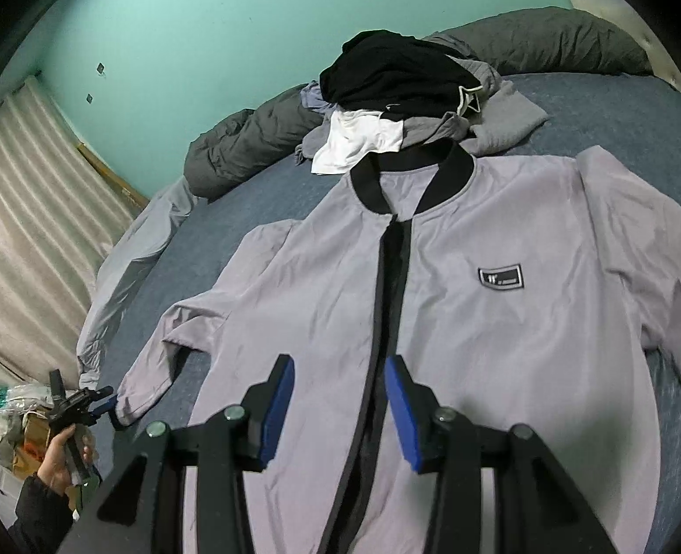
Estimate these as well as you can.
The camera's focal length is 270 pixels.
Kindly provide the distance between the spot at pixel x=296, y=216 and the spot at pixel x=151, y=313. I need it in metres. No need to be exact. 0.53 metres.
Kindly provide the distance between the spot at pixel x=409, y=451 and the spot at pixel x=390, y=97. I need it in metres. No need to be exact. 0.51 metres.
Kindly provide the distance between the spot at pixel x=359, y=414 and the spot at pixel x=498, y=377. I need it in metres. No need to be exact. 0.12 metres.
